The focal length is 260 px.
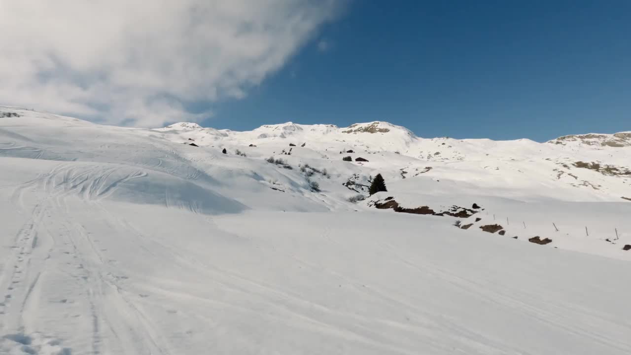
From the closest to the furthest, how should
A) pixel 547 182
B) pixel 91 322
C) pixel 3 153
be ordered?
pixel 91 322 → pixel 3 153 → pixel 547 182

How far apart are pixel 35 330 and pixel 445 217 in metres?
23.5

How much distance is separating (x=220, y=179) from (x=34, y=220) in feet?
75.0

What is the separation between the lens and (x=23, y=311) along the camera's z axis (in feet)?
12.7

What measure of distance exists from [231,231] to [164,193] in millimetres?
8709

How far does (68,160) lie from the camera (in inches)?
952

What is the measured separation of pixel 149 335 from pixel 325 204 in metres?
31.0

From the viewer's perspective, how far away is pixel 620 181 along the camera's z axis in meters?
64.2

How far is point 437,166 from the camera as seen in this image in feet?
247

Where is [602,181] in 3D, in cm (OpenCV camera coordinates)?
(7041, 91, 6394)

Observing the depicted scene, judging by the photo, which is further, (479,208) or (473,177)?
(473,177)

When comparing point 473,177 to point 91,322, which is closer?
point 91,322

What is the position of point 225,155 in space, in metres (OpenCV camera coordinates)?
(-15.89, -3.94, 45.72)

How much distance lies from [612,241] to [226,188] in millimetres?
28643

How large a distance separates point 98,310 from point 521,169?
87.0 metres

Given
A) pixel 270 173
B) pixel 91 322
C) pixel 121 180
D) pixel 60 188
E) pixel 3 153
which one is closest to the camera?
pixel 91 322

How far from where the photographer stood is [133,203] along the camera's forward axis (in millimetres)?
15008

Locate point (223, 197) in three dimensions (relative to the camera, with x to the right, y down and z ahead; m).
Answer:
(-7.19, 1.60, 20.36)

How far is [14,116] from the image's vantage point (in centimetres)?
6706

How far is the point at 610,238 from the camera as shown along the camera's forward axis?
1066 centimetres

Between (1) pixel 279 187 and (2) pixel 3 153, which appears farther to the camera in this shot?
(1) pixel 279 187

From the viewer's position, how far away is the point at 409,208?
30047mm

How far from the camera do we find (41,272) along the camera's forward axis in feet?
16.9
